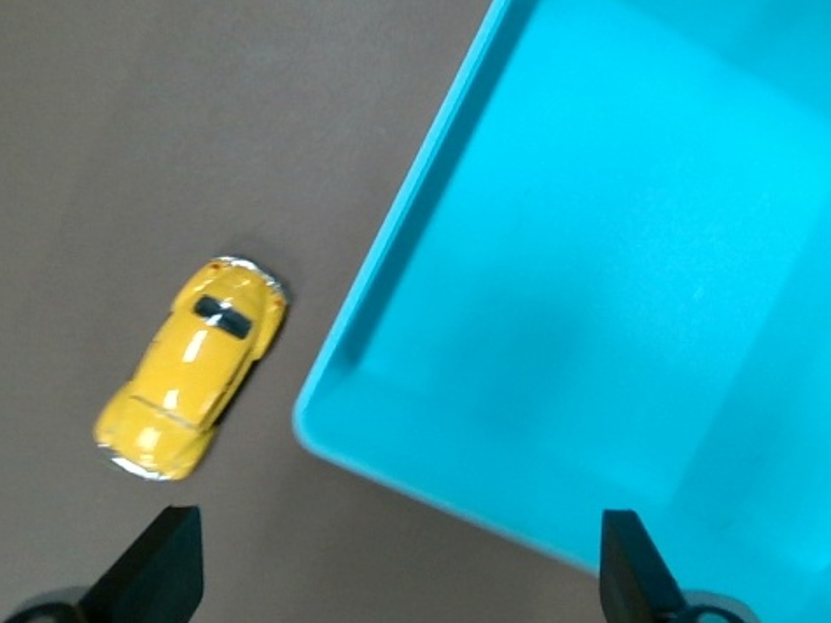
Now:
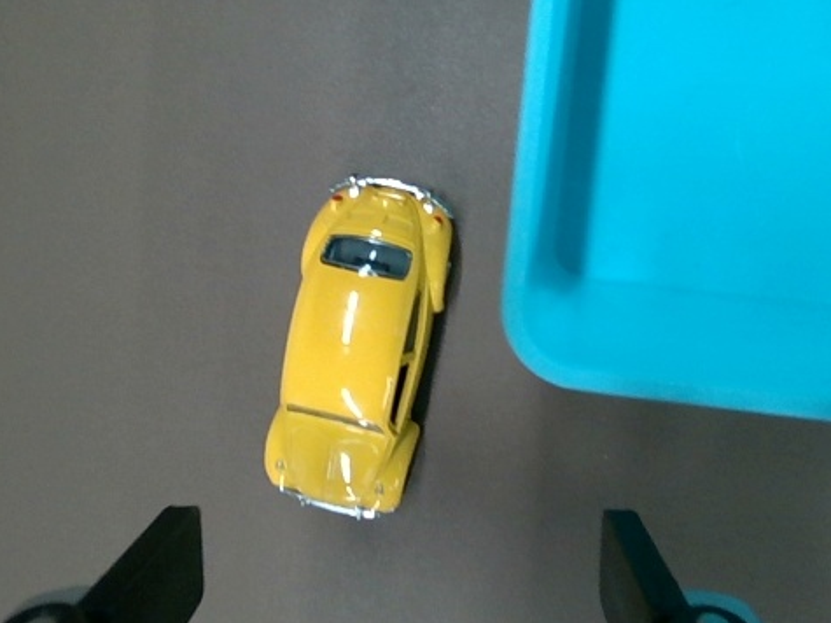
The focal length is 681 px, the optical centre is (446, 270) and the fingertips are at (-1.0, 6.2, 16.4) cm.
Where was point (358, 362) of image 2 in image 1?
[192, 381]
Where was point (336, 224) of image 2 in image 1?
[206, 287]
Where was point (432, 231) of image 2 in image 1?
[272, 311]
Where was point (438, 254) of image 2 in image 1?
[270, 326]
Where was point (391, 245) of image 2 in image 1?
[241, 313]
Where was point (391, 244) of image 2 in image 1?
[241, 312]
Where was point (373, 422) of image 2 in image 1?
[187, 421]
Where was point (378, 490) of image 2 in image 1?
[175, 465]
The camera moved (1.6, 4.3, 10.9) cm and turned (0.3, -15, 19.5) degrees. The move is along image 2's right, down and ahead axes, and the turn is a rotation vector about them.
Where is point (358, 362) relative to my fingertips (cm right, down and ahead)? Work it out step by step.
Match in image 1: (192, 381)
Lens distortion: small
With the camera's turn undone = (192, 381) rotated by (-0.3, 15, -19.5) degrees = (426, 424)
Parallax in x = 426 - 358 = 68 px
Pixels from centre = 426 - 446 = -20 px
Depth = (focal length × move right - pixels from centre × move ahead) / parallax = (681 × 1.6 - (-20) × 10.9) / 68 = (1089.6 - (-218)) / 68 = 1307.6 / 68 = 19.2 cm
Right of the camera = (x - centre x) × depth / focal length = (358 - 446) × 19.2 / 681 = -2.5 cm
Down from the camera = (y - centre y) × depth / focal length = (362 - 270) × 19.2 / 681 = 2.6 cm
From the fingertips = (right, down, depth) - fingertips = (-2.5, 2.6, 19.2) - (-1.0, 6.2, 16.4) = (-1.5, -3.6, 2.8) cm
Between the fingers? no
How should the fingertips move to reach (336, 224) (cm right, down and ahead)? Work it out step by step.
Match in image 1: (206, 287)
Lens distortion: small
With the camera's turn undone = (206, 287) rotated by (-0.3, 15, -19.5) degrees = (409, 335)
Parallax in y = 335 - 224 = 111 px
Pixels from centre = 335 - 270 = 65 px
Depth = (focal length × move down - pixels from centre × move ahead) / parallax = (681 × 4.3 - 65 × 10.9) / 111 = (2928.3 - 708.5) / 111 = 2219.8 / 111 = 20.0 cm
Right of the camera = (x - centre x) × depth / focal length = (336 - 446) × 20.0 / 681 = -3.2 cm
Down from the camera = (y - centre y) × depth / focal length = (224 - 270) × 20.0 / 681 = -1.4 cm
From the fingertips = (right, down, depth) - fingertips = (-3.2, -1.4, 20.0) - (-1.0, 6.2, 16.4) = (-2.2, -7.6, 3.6) cm
Between the fingers? no
